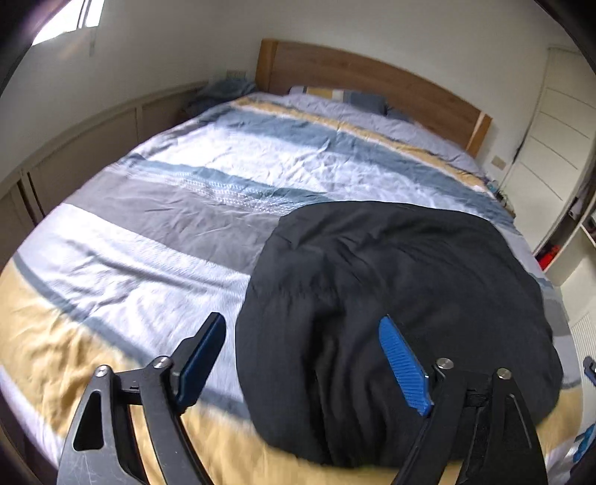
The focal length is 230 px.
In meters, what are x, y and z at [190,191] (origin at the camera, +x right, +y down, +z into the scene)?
(-0.237, -0.132, 0.432)

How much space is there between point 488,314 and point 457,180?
1138mm

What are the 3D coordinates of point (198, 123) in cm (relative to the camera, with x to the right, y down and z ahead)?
(-40.9, -51.3, 73.1)

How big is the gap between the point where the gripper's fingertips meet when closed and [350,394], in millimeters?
75

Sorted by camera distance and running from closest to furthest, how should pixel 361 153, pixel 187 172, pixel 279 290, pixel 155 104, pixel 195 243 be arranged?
pixel 279 290
pixel 195 243
pixel 187 172
pixel 361 153
pixel 155 104

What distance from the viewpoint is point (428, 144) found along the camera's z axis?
1.165 metres

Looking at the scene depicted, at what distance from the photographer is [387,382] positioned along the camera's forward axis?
0.466 feet

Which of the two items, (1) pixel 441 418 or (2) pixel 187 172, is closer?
(1) pixel 441 418

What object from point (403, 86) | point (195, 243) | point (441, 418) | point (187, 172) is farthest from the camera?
point (403, 86)

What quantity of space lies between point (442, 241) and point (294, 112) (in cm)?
116.2

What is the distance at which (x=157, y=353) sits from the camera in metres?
0.213

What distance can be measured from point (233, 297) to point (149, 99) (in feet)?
4.849

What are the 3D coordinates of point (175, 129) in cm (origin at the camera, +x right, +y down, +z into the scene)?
(-46.5, -45.6, 65.6)

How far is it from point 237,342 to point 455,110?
1987 mm

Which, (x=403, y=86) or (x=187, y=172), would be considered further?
(x=403, y=86)

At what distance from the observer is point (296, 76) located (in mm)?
1306

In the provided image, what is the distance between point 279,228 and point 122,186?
16.87 inches

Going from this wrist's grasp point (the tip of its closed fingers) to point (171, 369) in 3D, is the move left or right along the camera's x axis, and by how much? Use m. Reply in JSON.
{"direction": "left", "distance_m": 0.046}

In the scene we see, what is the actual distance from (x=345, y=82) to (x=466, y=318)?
5.630ft

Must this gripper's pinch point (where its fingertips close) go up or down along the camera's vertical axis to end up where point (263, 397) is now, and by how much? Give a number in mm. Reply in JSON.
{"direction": "down", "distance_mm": 71}

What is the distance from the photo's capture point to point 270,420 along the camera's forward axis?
137 mm

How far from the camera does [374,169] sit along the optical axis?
28.33 inches

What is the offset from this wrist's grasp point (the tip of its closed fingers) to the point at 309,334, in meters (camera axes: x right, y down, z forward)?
(0.005, 0.025, 0.035)

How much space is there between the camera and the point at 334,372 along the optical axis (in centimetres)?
15.1

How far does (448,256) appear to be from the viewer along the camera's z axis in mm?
209

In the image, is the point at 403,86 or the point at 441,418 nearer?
the point at 441,418

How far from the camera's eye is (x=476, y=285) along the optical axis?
0.601 feet
